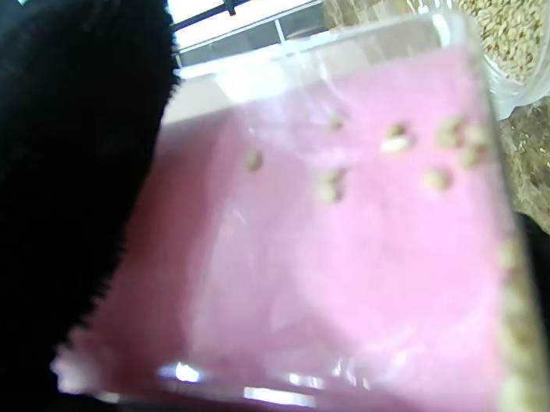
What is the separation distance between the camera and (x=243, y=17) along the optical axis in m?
1.05

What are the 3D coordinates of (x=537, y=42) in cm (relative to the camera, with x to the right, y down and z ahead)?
(7.3, -4.6, 13.0)

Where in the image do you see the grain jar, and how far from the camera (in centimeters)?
[519,7], 13.5 centimeters

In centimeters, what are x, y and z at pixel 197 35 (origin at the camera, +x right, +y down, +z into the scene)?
(-19.7, -42.4, 107.4)

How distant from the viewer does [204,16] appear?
41.79 inches

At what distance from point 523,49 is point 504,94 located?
17 millimetres

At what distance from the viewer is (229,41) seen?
3.505 feet

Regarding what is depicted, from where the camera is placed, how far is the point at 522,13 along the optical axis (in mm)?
134

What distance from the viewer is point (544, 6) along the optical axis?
0.12 m

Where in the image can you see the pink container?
(348, 273)

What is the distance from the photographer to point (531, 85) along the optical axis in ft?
0.42

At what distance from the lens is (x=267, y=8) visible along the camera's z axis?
1.04 m

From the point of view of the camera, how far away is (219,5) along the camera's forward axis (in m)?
1.06
